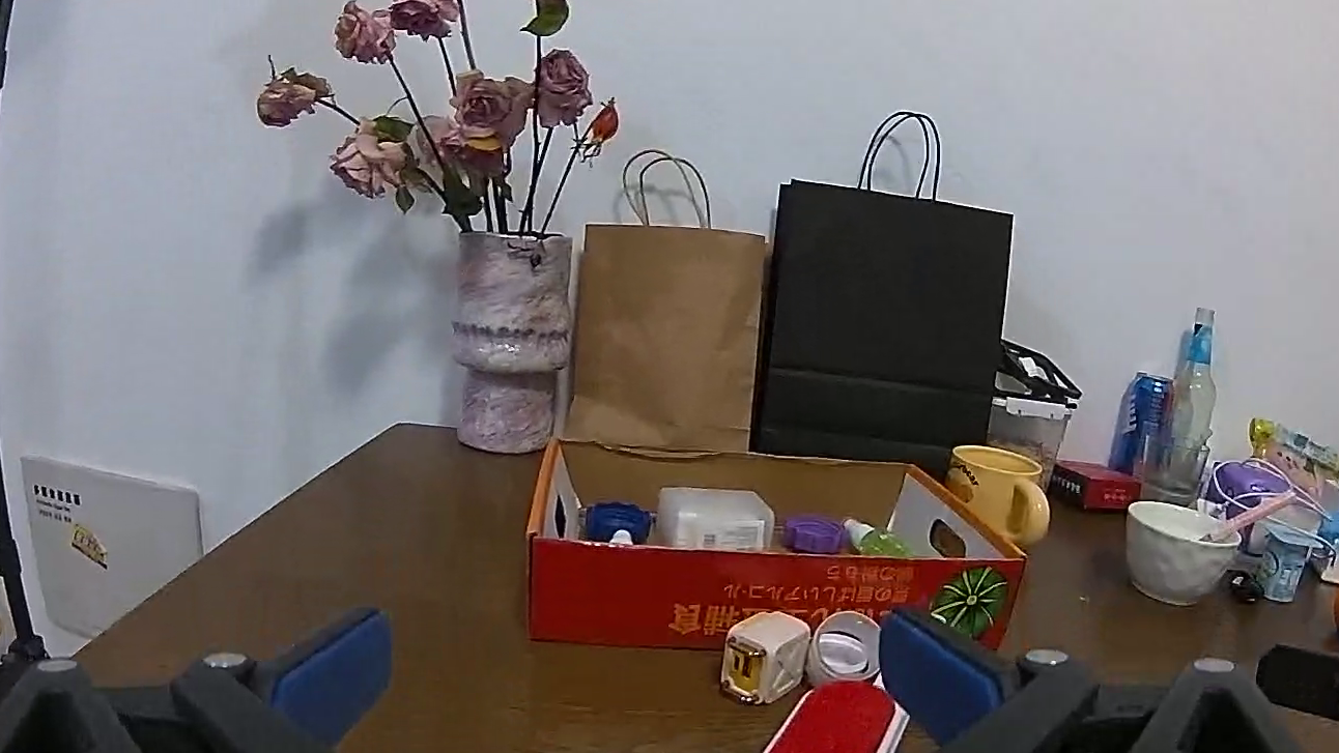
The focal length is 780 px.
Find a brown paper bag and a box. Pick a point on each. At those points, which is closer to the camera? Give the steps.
Brown paper bag: at (667, 299), depth ≈ 84.8 cm
Box: at (587, 594), depth ≈ 45.6 cm
Depths: 45.6 < 84.8
Closer: box
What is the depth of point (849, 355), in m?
0.795
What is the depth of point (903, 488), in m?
0.687
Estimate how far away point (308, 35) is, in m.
0.862
